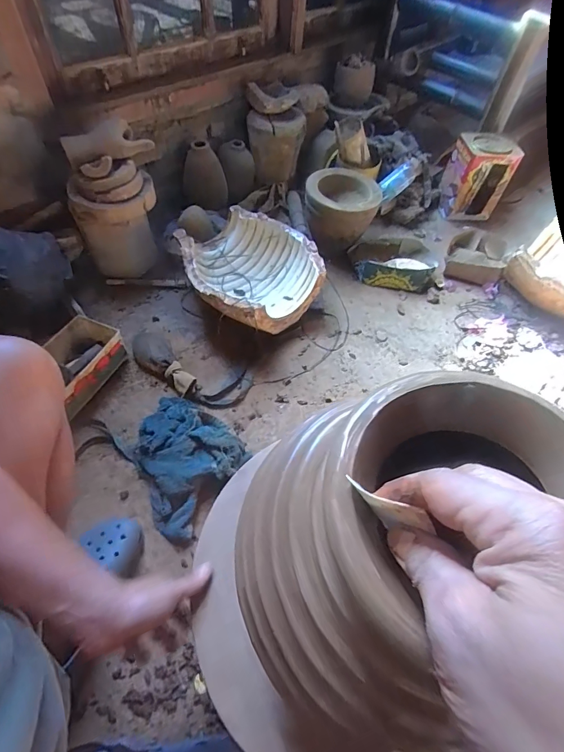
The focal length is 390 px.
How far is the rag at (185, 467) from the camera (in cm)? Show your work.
Opposite edges: (227, 426), (156, 529)
Physical size ~ 26.0 cm
Apparent size = sqrt((227 - 156)**2 + (529 - 426)**2) = 125 px
Depth = focal length * physical size / apparent size = 390 * 26.0 / 125 = 81.1 cm
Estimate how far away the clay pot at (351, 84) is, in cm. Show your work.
Opposite edges: (354, 53), (354, 108)
Physical size ~ 18.9 cm
Apparent size = 108 - 53 = 55 px
Depth = focal length * physical size / apparent size = 390 * 18.9 / 55 = 134.0 cm
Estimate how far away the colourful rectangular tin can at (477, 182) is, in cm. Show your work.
Opposite edges: (497, 134), (454, 220)
Physical size ~ 32.6 cm
Apparent size = sqrt((497 - 454)**2 + (220 - 134)**2) = 96 px
Depth = focal length * physical size / apparent size = 390 * 32.6 / 96 = 132.4 cm
